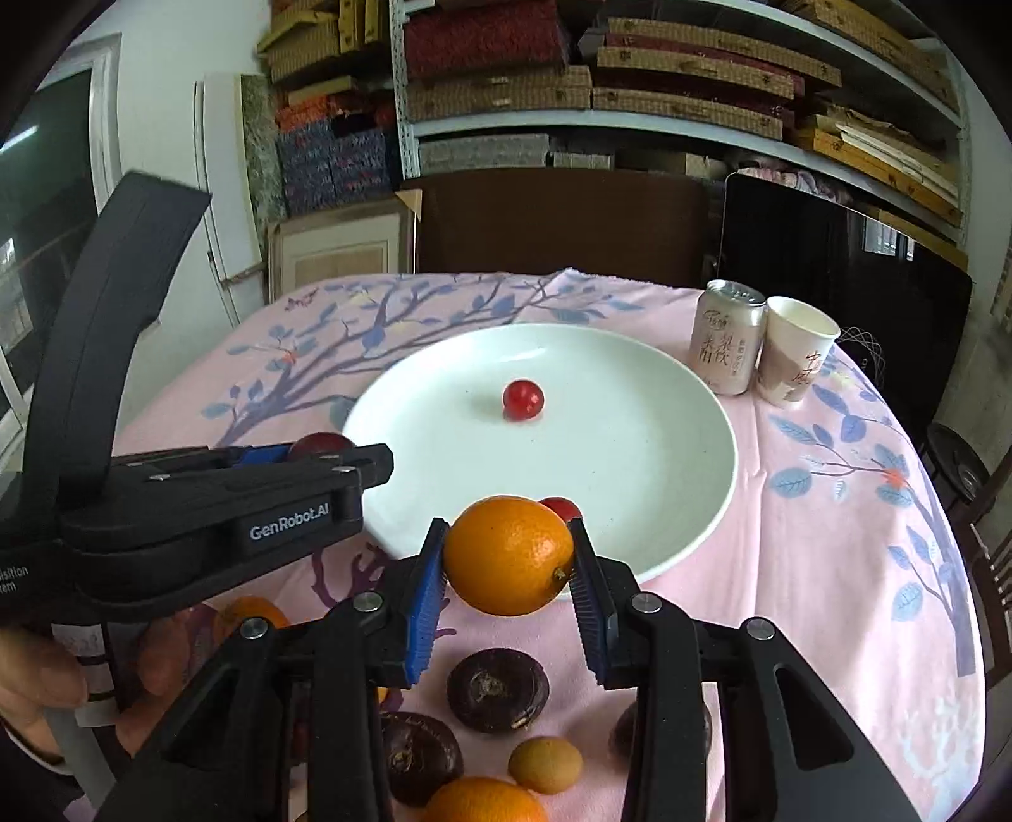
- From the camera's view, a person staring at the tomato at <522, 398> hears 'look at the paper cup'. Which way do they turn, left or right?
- right
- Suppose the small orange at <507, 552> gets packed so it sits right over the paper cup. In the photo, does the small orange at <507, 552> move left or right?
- right
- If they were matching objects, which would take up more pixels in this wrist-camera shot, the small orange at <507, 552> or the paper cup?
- the small orange
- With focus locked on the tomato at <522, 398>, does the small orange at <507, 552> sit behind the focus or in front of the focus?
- in front of the focus
